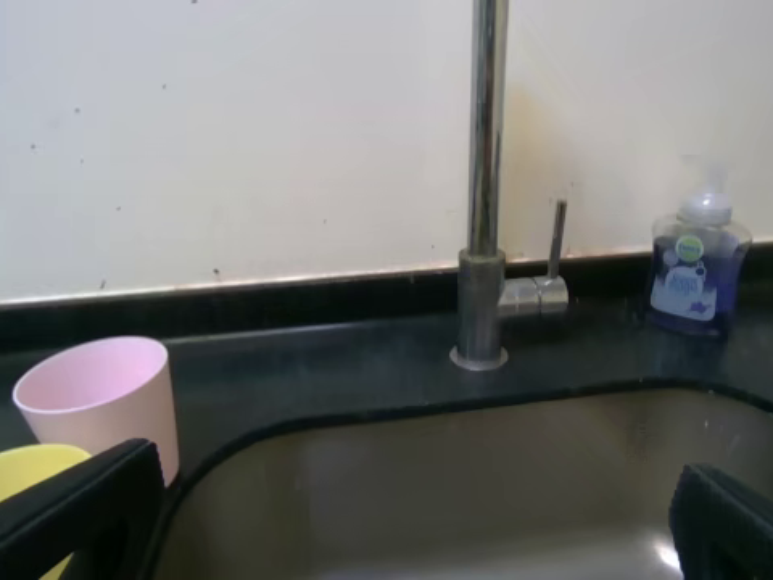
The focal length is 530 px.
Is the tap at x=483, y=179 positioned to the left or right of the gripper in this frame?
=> right
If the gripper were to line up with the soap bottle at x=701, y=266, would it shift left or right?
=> right
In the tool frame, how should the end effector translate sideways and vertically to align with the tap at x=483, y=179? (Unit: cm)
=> right 4.1, down 2.7
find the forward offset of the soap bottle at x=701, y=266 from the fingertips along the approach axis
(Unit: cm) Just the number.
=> 34.9
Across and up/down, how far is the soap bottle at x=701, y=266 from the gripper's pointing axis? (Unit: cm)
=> right 24.1, down 11.8
